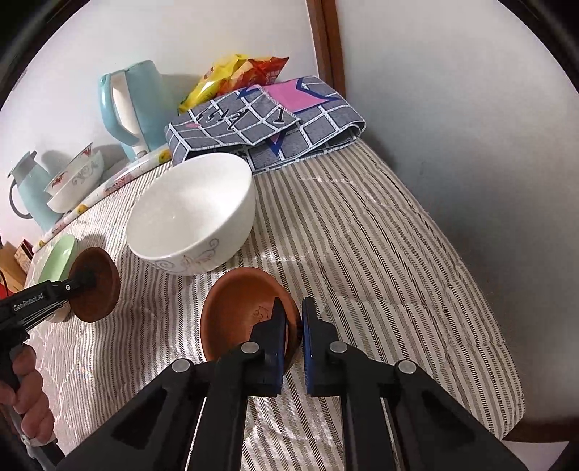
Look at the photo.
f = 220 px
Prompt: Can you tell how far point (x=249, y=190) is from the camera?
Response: About 0.154 meters from the camera.

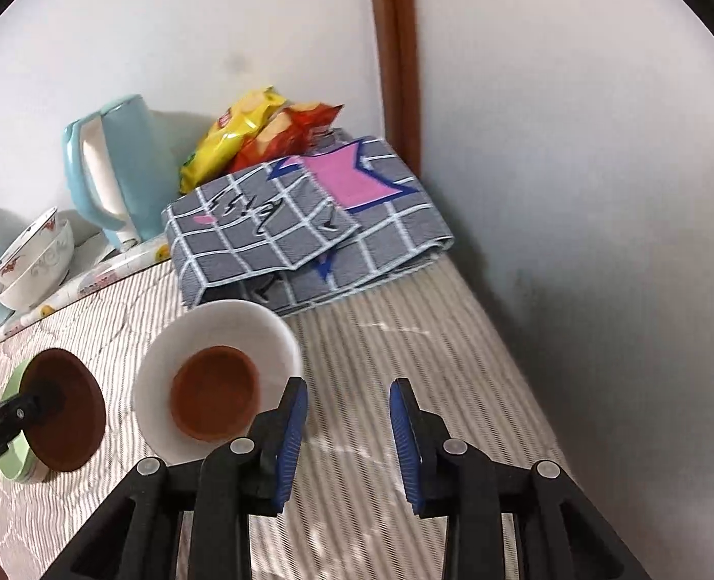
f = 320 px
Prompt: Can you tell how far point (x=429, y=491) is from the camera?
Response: About 0.064 meters from the camera.

